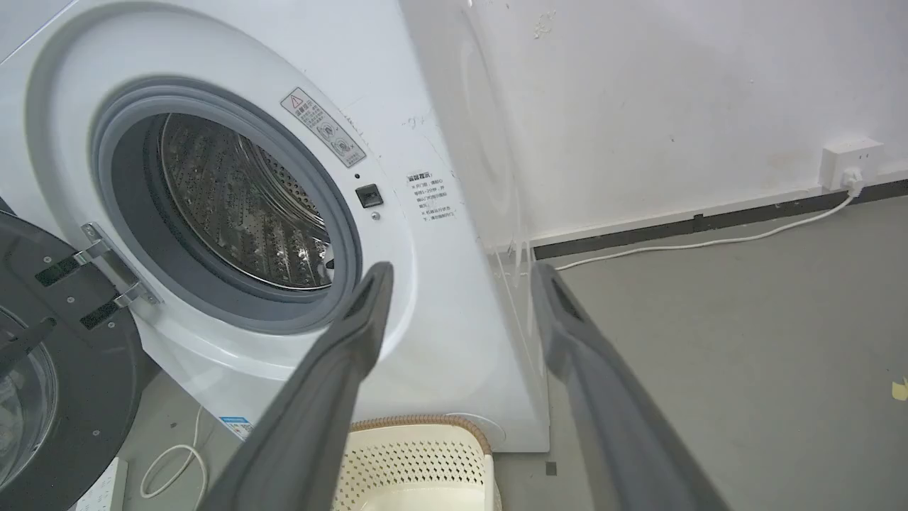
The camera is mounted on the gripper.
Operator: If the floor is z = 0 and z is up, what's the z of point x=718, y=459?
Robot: 0.0 centimeters
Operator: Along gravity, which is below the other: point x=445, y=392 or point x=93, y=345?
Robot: point x=445, y=392
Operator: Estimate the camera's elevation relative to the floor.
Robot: 58.4 centimeters
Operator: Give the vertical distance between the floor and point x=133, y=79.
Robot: 64.7 centimeters
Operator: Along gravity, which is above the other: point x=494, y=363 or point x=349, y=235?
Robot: point x=349, y=235
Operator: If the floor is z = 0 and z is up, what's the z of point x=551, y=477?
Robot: 0.0 centimeters
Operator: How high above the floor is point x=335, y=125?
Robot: 54.7 centimeters
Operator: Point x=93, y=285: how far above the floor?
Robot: 47.0 centimeters
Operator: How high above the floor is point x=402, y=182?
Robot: 48.8 centimeters
